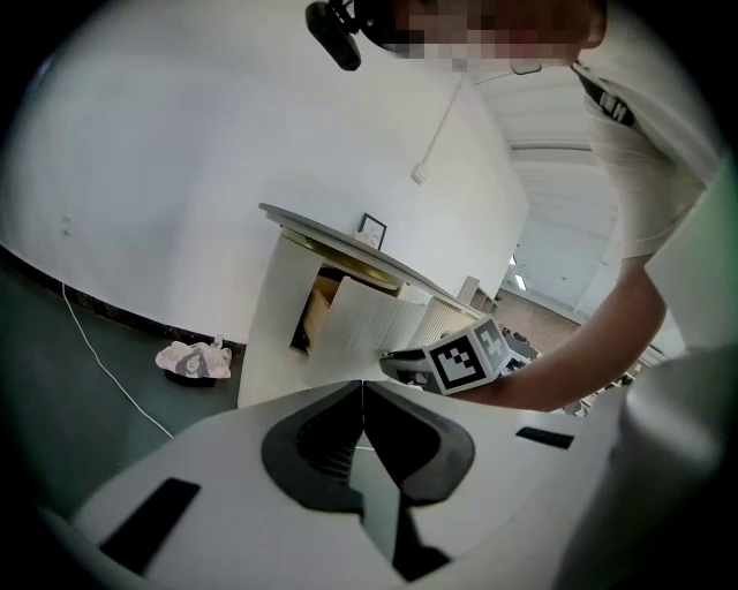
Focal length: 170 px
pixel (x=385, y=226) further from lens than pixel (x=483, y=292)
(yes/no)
no

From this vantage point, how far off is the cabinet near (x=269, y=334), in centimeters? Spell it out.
thirty-nine centimetres

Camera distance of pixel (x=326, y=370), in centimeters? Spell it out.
twenty-nine centimetres

